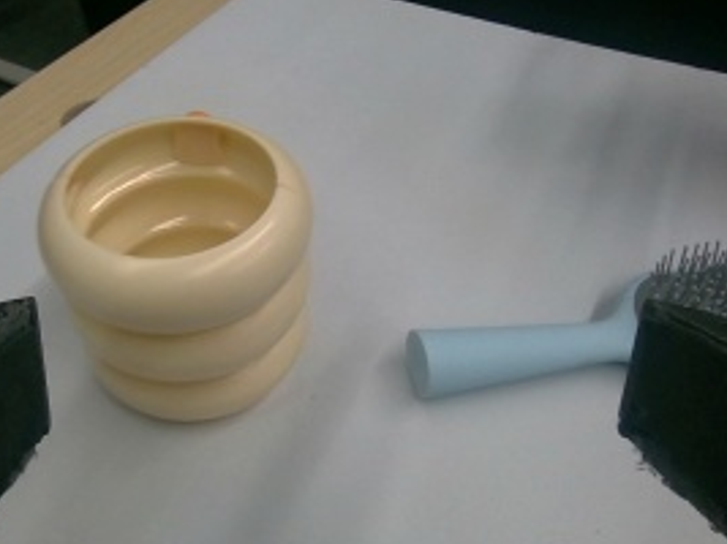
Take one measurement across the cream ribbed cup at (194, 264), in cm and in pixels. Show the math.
Actual size: about 12.7 cm
Endpoints: (132, 127), (257, 402)
Size in pixels = sqrt((257 - 132)^2 + (402 - 127)^2) = 302 px
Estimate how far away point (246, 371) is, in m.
0.244
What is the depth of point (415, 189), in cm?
36.4
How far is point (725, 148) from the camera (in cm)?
38.7
